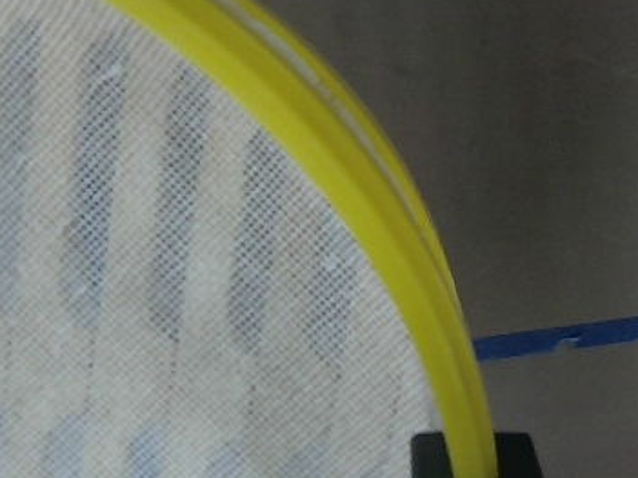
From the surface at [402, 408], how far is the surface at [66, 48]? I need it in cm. Roughly 9.3 cm.
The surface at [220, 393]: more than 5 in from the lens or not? yes
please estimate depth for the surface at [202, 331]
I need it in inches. About 6.9 in.
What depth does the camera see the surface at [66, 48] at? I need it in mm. Depth: 159 mm.
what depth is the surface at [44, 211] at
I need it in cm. It's roughly 17.0 cm from the lens.
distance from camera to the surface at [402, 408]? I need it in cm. Looks like 16.8 cm.
